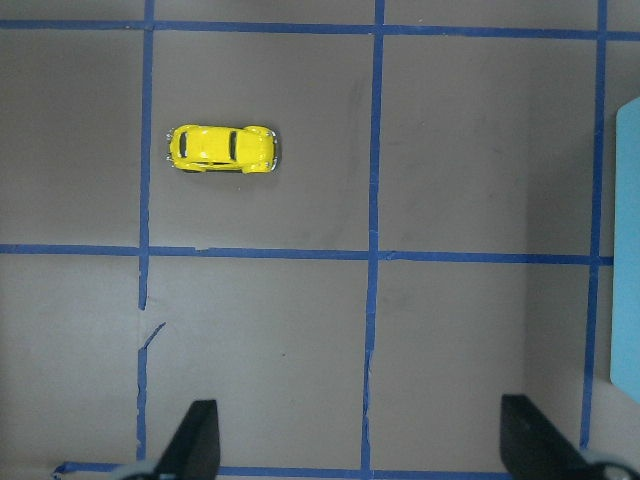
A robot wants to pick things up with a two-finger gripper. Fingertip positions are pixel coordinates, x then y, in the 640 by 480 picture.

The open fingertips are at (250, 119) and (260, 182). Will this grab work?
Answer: Yes

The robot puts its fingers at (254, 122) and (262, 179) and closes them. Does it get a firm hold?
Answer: Yes

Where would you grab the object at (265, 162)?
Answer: [[221, 182], [222, 120]]

